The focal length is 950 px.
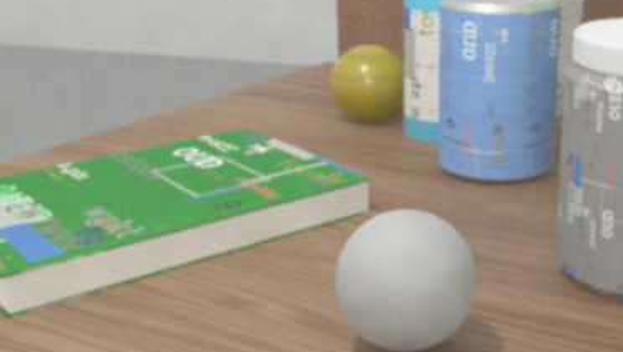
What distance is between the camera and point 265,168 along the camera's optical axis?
21.90 inches

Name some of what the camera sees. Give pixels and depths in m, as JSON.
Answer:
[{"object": "can", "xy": [498, 84], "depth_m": 0.549}, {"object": "ball", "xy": [406, 280], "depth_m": 0.356}]

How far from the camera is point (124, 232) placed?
1.549ft

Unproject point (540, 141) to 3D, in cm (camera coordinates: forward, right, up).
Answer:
(56.6, 13.9, 2.1)

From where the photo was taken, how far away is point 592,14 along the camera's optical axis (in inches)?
31.19

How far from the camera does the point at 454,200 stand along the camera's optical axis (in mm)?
550

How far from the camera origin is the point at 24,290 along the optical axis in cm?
43.9

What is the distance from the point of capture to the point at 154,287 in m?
0.46

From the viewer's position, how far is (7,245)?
46.3cm

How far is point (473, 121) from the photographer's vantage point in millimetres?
562

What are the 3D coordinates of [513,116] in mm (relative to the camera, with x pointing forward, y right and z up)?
(554, 119, 35)
